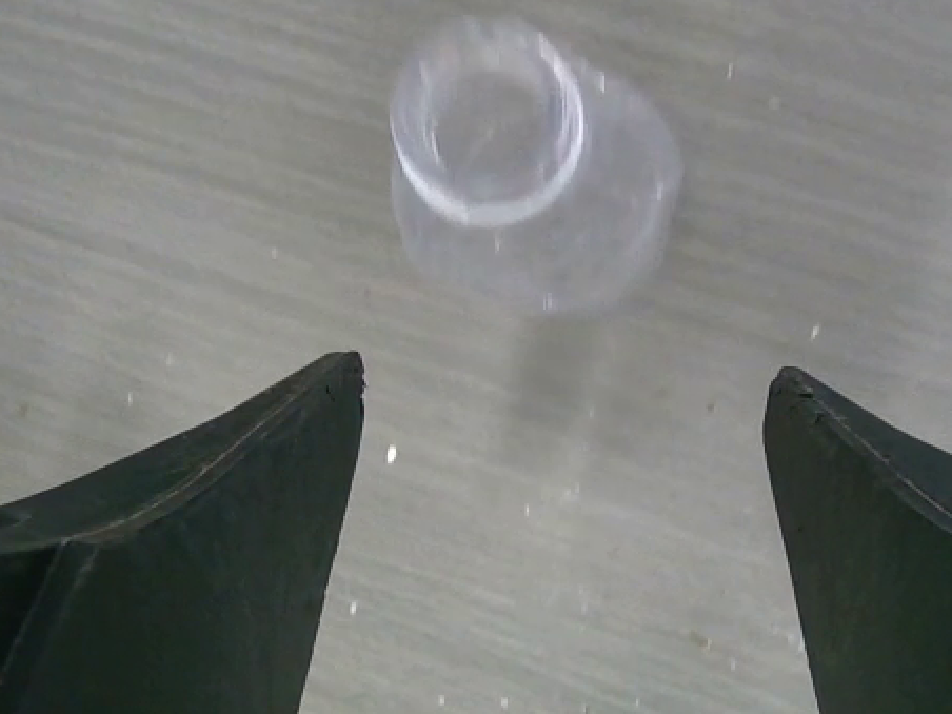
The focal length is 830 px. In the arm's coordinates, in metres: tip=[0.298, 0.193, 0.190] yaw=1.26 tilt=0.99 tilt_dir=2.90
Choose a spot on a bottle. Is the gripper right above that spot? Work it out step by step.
Bottle: at (540, 167)
Spot straight below the gripper: (616, 380)
Error right in the picture ~ -0.030 m
Error up in the picture ~ 0.085 m
Picture right, in the arm's axes = (cos(yaw), sin(yaw)) = (cos(1.26), sin(1.26)) = (0.306, 0.952)
Picture up, in the arm's axes = (-sin(yaw), cos(yaw)) = (-0.952, 0.306)
Move = error right * picture right + error up * picture up = -0.030 * (0.306, 0.952) + 0.085 * (-0.952, 0.306) = (-0.090, -0.003) m
New position = tip + move = (0.298, 0.193) + (-0.090, -0.003) = (0.208, 0.190) m
Distance to move = sqrt((-0.090)**2 + (-0.003)**2) = 0.090 m
Lined up (within 0.02 m)? 0.090 >= 0.02, so no
